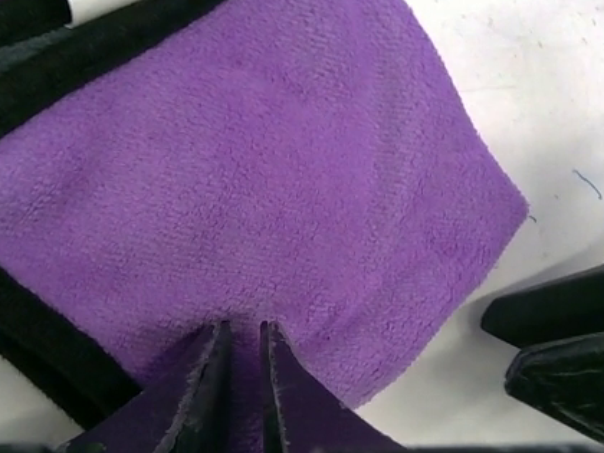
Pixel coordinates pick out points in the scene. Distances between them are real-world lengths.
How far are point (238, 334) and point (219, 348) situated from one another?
0.025 m

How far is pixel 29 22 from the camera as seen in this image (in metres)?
0.126

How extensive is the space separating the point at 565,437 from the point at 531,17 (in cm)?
18.2

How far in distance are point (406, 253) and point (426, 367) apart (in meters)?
0.048

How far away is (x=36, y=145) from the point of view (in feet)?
0.402

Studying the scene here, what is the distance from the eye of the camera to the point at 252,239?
0.501 feet

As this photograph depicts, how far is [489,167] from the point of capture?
19.7cm

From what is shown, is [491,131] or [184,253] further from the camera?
[491,131]

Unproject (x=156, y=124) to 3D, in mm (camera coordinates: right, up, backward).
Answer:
(-37, 26, -140)

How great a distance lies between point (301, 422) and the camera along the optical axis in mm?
82

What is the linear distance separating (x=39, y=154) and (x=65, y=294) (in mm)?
33

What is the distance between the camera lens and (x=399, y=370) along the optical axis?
176 mm

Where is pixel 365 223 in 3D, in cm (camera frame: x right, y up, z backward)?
(1.9, 0.1, -17.3)

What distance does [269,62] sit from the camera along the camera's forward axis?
0.518 feet

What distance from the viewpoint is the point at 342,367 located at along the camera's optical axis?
165mm

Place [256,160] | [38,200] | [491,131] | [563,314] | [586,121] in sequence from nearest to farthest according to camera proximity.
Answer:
1. [38,200]
2. [256,160]
3. [563,314]
4. [491,131]
5. [586,121]

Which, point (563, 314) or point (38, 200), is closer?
point (38, 200)

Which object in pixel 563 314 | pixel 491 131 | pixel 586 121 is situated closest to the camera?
pixel 563 314

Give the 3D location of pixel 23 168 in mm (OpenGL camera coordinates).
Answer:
(-61, 13, -121)

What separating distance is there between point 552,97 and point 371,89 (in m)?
0.118

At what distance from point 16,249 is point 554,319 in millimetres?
175

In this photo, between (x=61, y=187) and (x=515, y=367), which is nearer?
(x=61, y=187)

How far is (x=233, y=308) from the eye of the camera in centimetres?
14.9
